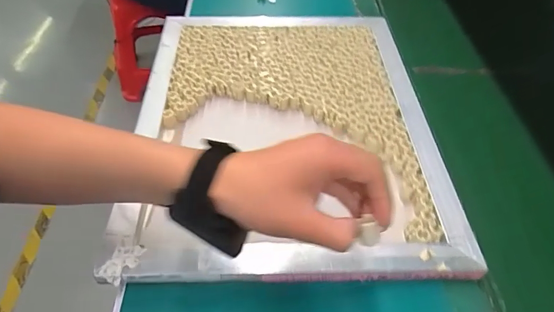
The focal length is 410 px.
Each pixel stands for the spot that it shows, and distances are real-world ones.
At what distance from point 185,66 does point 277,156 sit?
1.166 feet

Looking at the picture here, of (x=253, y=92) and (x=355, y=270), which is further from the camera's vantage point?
(x=253, y=92)

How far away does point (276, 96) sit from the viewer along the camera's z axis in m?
0.549

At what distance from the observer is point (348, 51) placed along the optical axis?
0.624m

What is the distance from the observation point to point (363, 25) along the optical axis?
0.680 metres

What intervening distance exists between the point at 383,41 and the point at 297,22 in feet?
0.473

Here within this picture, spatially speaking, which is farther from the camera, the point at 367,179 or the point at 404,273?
the point at 404,273

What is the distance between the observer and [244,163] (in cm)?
29.4

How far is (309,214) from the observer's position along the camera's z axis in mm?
280

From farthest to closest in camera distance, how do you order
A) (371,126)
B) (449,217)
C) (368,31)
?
(368,31) > (371,126) > (449,217)

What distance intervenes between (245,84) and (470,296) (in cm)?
37.2

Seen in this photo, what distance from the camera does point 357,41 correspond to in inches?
25.35

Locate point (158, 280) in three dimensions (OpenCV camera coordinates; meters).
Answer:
(-0.111, 0.116, 0.376)

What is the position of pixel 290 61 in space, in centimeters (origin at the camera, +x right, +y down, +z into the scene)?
(1.9, -14.0, 60.6)

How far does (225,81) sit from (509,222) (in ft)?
1.356

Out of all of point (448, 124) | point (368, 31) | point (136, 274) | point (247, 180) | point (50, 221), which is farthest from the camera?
point (50, 221)

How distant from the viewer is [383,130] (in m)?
0.509

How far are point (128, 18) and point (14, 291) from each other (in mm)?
1009

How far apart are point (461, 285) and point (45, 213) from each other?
4.190ft

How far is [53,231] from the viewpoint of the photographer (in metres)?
1.293

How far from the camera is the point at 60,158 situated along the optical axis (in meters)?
0.316

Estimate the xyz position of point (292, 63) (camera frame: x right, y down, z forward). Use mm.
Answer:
(23, -135, 601)
